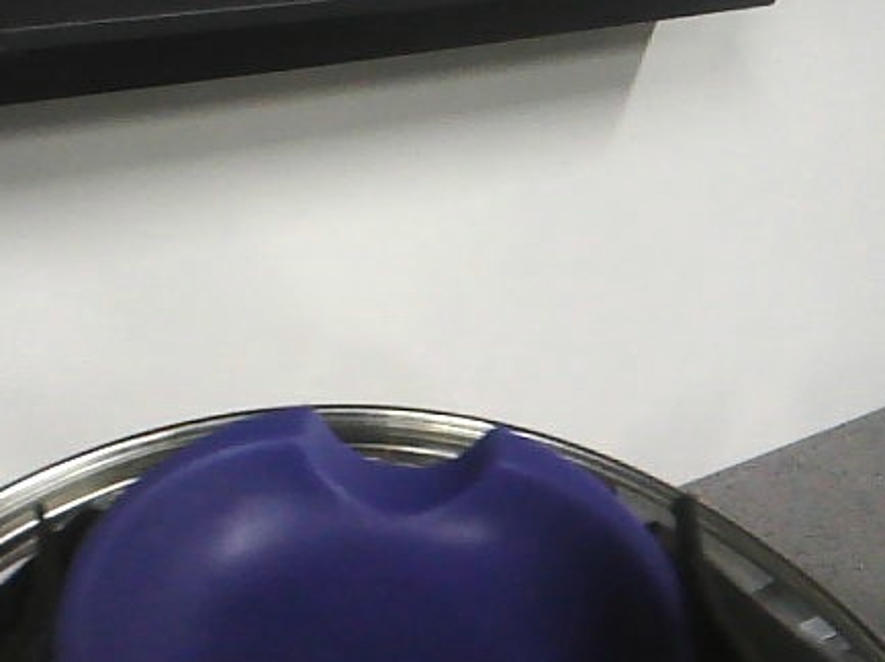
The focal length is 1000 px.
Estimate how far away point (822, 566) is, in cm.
55.4
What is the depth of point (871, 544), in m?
0.57
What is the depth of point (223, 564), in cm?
9.2
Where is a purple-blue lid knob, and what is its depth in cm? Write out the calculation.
Pixel: (315, 638)
Edges: (60, 620), (683, 620)
Size in the image = 683 - 60 = 623 px
True size ≈ 5.3 cm
Depth = focal length × true size / size in the image = 1000 × 5.3 / 623 = 8.5 cm
